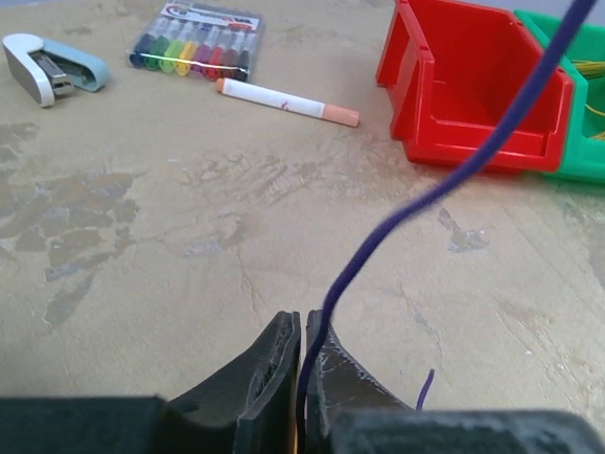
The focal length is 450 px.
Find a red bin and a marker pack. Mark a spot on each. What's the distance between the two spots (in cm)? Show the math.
Red bin: pixel (462, 51), depth ≈ 43.9 cm
Marker pack: pixel (198, 42), depth ≈ 40.8 cm
Difference in the image plane ≈ 25.1 cm
Depth difference = 43.9 - 40.8 = 3.1 cm
Straight-line distance = √(difference in the image plane² + depth difference²) = √(25.1² + 3.1²) = 25.3 cm
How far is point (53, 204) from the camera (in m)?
0.264
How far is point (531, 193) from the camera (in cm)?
36.5
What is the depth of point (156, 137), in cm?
32.3
